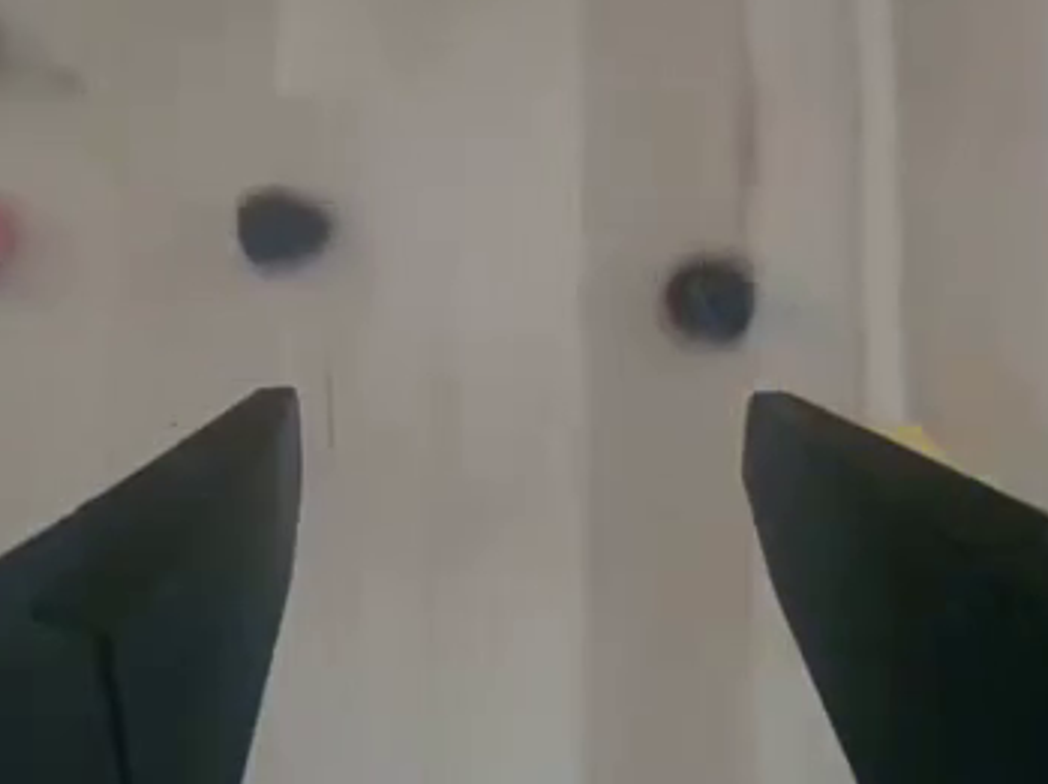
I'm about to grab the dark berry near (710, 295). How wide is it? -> 2.5 centimeters
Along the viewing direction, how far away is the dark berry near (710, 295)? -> 26.9 centimeters
